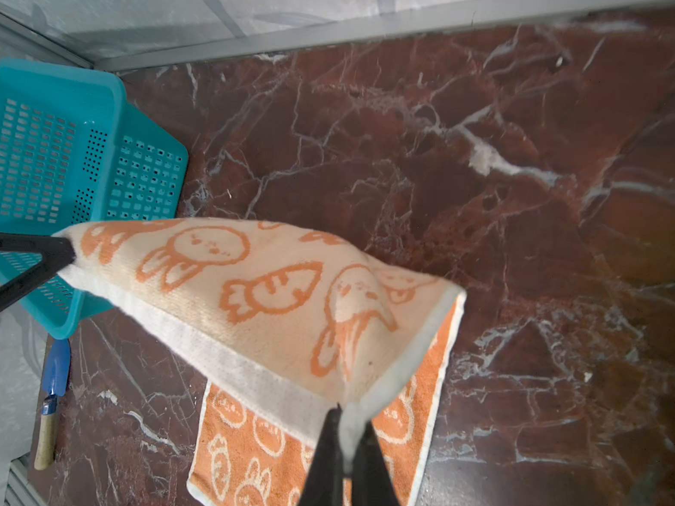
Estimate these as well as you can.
the depth at point (492, 355)?
A) 47.2 cm B) 22.5 cm
-> B
Which is closer to where the photo was taken from, point (283, 155) or point (51, 365)?
A) point (283, 155) B) point (51, 365)
-> A
Which sits in front relative to the camera, point (383, 246) or point (171, 74)?
A) point (171, 74) B) point (383, 246)
-> B
Depth check: which is nearer the camera, point (583, 88) or point (16, 177)?
A) point (583, 88) B) point (16, 177)
-> A
what is distance between point (51, 365) and point (16, 177)
A) 50.5 cm B) 146.9 cm C) 29.6 cm D) 86.1 cm
-> C
For the log: distance between point (283, 155) and point (171, 74)?
A) 36.7 cm B) 24.1 cm
-> B
Estimate how far point (583, 88) lies from point (492, 355) in the physical scene.
A) 5.5 cm B) 37.1 cm C) 19.7 cm D) 10.4 cm
-> C
